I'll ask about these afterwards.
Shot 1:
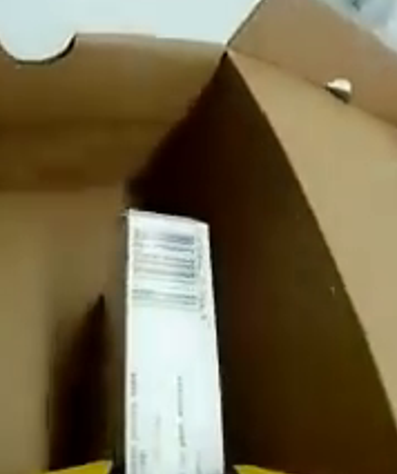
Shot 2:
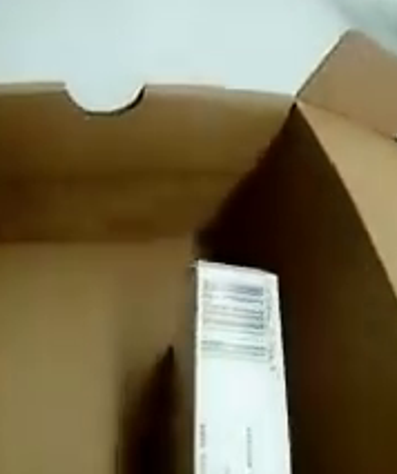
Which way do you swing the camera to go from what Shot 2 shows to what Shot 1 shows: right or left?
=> Right
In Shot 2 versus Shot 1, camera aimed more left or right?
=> Left
